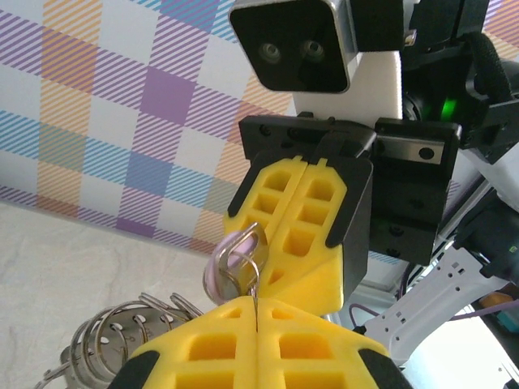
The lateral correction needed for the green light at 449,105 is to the right.
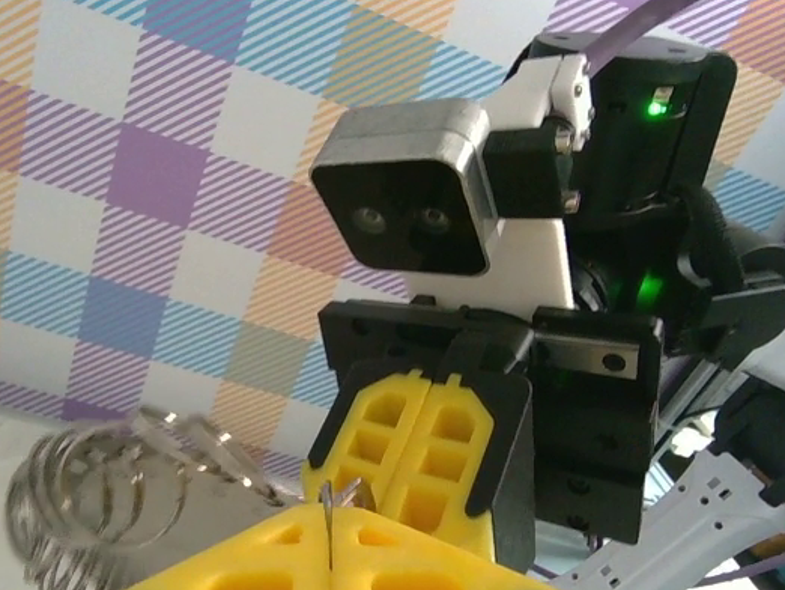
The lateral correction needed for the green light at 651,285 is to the right.
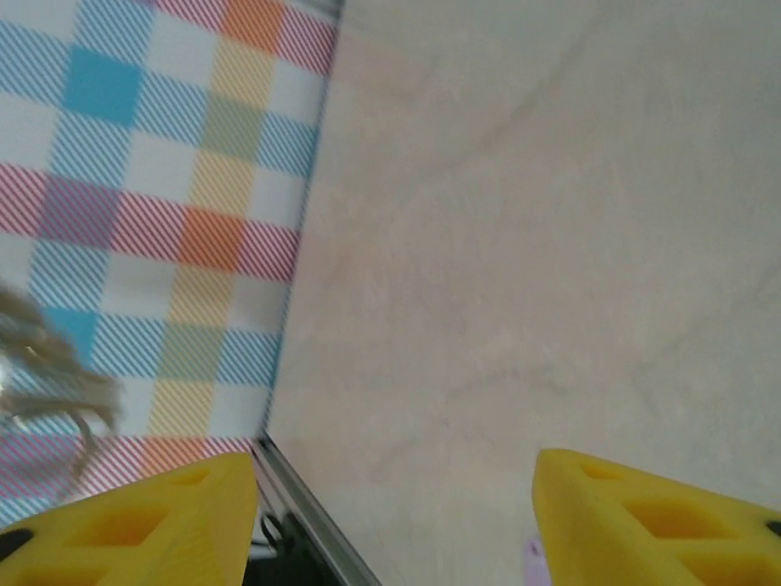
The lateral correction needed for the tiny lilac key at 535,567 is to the right.
